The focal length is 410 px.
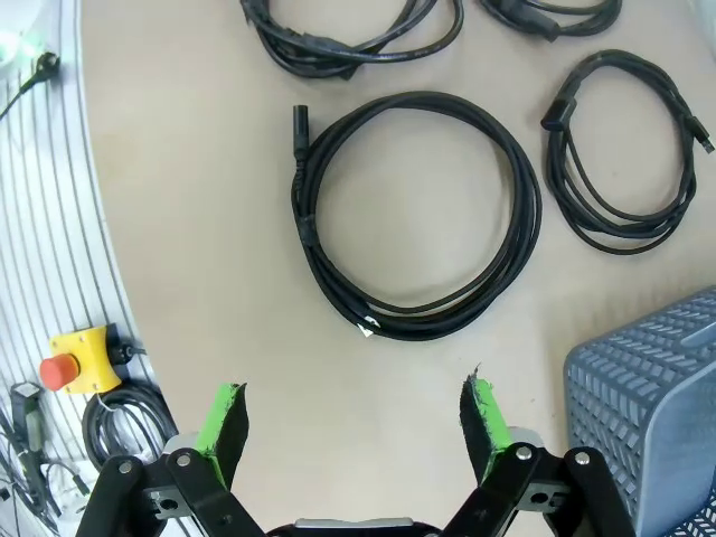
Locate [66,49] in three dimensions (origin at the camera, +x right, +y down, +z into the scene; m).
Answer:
(-0.407, -0.318, 0.393)

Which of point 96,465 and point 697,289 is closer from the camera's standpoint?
point 697,289

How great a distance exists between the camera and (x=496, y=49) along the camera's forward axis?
0.259 metres

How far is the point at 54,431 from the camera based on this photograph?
1.467 feet

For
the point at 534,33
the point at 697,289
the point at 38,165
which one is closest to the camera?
the point at 534,33

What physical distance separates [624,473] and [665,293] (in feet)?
0.561

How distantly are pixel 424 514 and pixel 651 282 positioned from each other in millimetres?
271

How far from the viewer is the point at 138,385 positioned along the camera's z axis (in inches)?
16.82

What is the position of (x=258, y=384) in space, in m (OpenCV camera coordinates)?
(-0.073, 0.079, 0.286)

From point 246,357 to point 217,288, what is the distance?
5.5 cm

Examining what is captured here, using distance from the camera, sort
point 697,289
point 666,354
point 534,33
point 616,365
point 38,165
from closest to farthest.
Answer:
point 666,354
point 616,365
point 534,33
point 697,289
point 38,165

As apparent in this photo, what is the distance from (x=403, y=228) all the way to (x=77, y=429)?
52.3cm

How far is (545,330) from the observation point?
279 mm

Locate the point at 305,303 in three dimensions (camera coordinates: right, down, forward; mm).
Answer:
(-36, 18, 280)

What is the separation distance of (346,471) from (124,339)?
0.319 m

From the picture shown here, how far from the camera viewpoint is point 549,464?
0.091 meters

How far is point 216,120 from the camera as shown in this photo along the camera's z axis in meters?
0.268

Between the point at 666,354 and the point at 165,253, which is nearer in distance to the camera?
the point at 666,354

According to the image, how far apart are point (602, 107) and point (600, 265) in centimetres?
12.7

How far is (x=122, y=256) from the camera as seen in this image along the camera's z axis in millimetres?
279

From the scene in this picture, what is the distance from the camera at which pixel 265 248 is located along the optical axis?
0.908 feet

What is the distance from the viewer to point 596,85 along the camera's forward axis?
259 millimetres

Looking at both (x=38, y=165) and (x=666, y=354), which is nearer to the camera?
(x=666, y=354)
